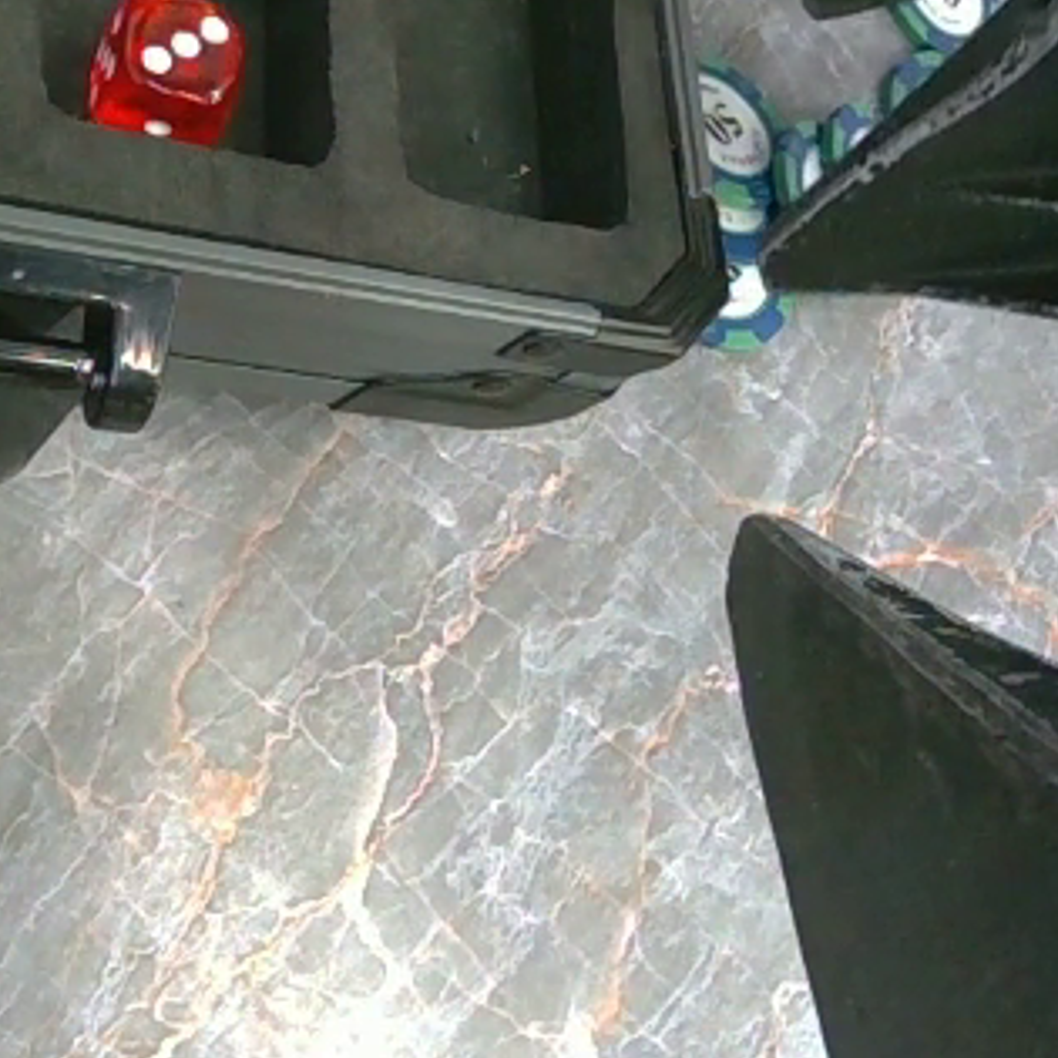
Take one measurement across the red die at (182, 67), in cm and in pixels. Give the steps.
True size ≈ 2.0 cm
Edge pixels: (98, 50), (243, 80)
Apparent size = √((243 − 98)² + (80 − 50)²) = 148 px
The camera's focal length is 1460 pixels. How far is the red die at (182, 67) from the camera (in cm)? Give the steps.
Depth = focal length × true size ÷ apparent size = 1460 × 2.0 ÷ 148 = 19.7 cm
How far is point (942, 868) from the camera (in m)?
0.099
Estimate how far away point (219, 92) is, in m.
0.200
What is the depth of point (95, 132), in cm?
18.3
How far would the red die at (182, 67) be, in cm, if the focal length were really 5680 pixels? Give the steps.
Depth = focal length × true size ÷ apparent size = 5680 × 2.0 ÷ 148 = 76.8 cm
